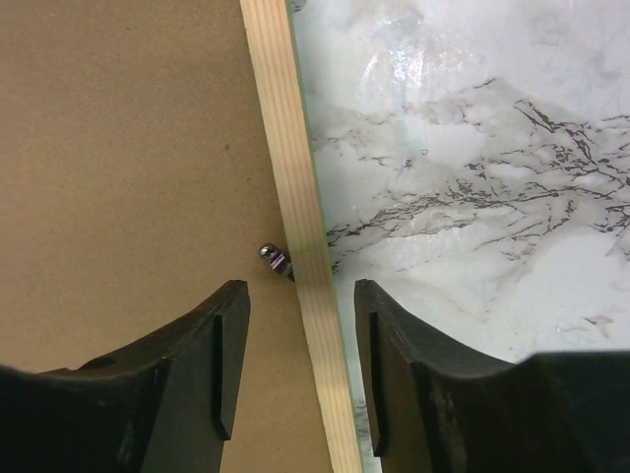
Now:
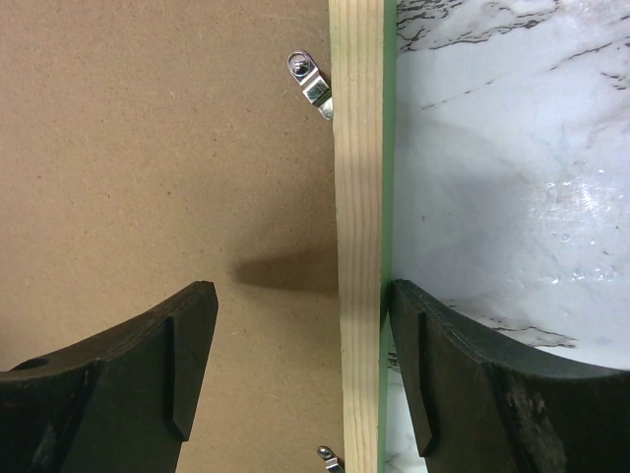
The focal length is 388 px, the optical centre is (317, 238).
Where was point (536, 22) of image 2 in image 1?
[465, 224]
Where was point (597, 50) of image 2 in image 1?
[497, 240]
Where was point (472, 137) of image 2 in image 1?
[430, 287]
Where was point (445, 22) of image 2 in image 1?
[411, 222]
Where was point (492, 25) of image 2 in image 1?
[440, 225]
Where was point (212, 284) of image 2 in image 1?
on the gripper
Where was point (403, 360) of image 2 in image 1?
on the gripper
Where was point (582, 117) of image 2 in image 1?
[492, 275]
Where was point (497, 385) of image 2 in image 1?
on the gripper
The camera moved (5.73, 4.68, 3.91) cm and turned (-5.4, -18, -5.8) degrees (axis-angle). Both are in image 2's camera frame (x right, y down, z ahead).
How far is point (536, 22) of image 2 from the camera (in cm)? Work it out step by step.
Match in image 1: (465, 224)
Lens distortion: small
Without the rotation = (465, 224) rotated by (5.4, 18, 5.8) degrees = (634, 206)
Disparity in y = 206 - 22 = 184 px
Pixels from centre = 206 - 238 = -32 px
Depth = (focal length * move down - pixels from centre * move ahead) / disparity = (388 * 4.68 - (-32) * 3.91) / 184 = (1815.84 - (-125.12)) / 184 = 1940.96 / 184 = 10.5 cm
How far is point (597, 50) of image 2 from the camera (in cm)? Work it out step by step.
Match in image 1: (497, 240)
Lens distortion: small
Without the rotation = (497, 240) rotated by (5.4, 18, 5.8) degrees = (678, 229)
Disparity in y = 229 - 50 = 179 px
Pixels from centre = 229 - 238 = -9 px
Depth = (focal length * move down - pixels from centre * move ahead) / disparity = (388 * 4.68 - (-9) * 3.91) / 179 = (1815.84 - (-35.19)) / 179 = 1851.03 / 179 = 10.3 cm
